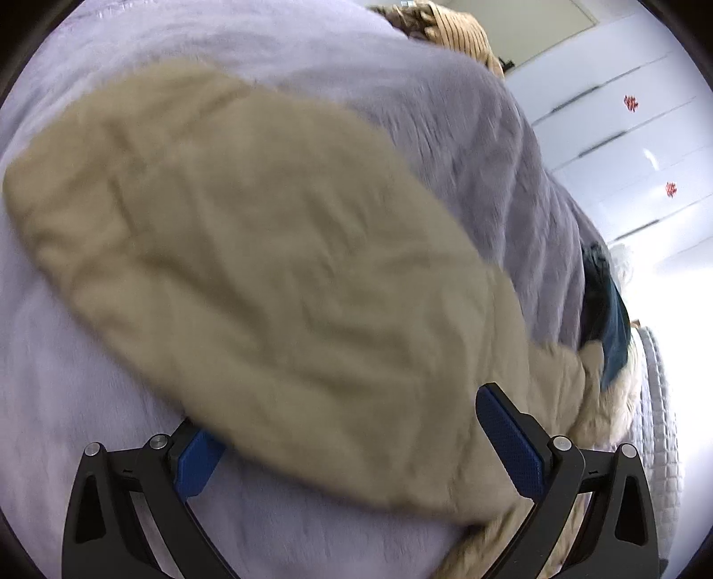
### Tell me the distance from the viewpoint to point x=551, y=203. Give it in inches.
About 8 inches

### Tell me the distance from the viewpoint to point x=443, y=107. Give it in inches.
About 5 inches

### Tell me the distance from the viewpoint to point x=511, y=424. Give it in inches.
About 3 inches

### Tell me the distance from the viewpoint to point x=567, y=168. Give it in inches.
About 55 inches

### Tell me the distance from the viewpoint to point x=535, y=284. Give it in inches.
About 9 inches

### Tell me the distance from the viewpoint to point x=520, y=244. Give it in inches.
About 8 inches

